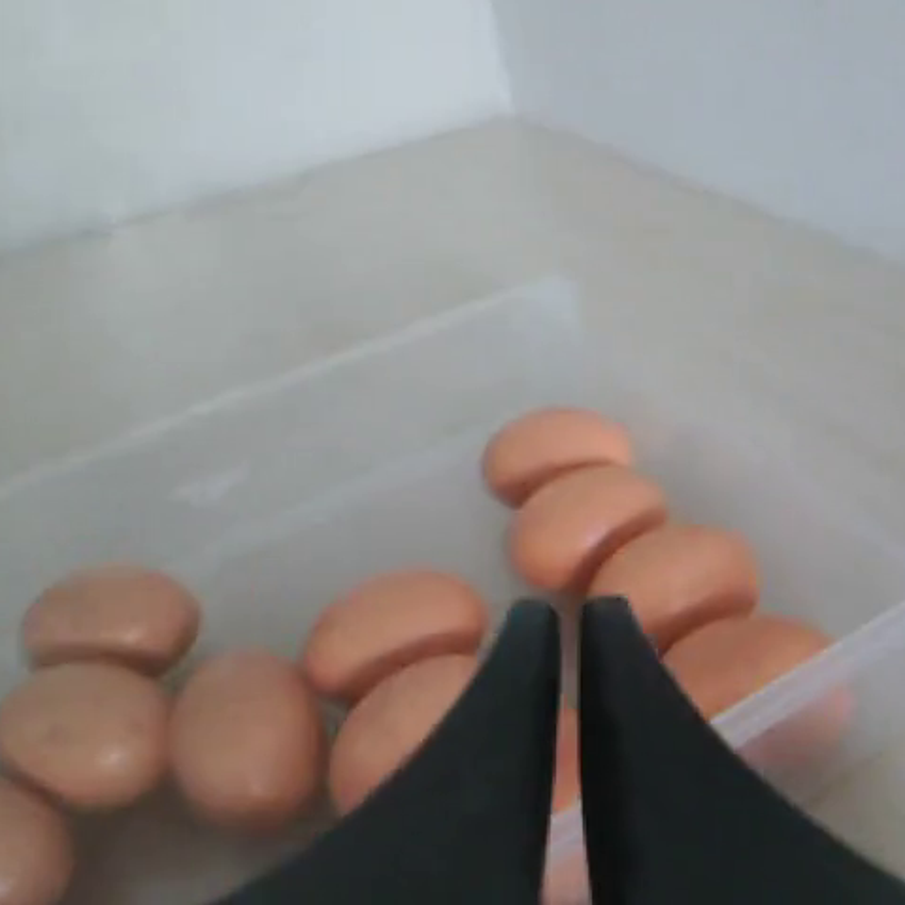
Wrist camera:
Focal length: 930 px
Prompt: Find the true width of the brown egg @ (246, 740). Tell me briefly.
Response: 4.4 cm wide.

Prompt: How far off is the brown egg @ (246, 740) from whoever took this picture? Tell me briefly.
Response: The brown egg @ (246, 740) sits about 26.4 cm away.

